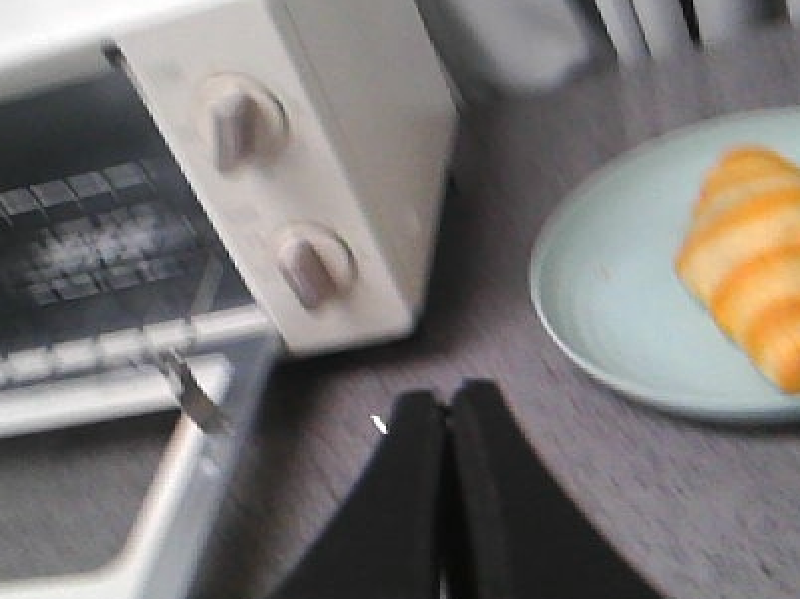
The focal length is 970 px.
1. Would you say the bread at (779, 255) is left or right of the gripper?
Easy: right.
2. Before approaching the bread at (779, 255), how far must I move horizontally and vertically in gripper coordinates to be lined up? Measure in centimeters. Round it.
The gripper should go 13 cm to the right and 8 cm down.
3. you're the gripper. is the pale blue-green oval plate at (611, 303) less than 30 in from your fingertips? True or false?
true
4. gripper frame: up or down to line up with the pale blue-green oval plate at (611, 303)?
It's down in the gripper's frame.
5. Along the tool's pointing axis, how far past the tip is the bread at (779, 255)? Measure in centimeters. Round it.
About 25 cm, forward only.
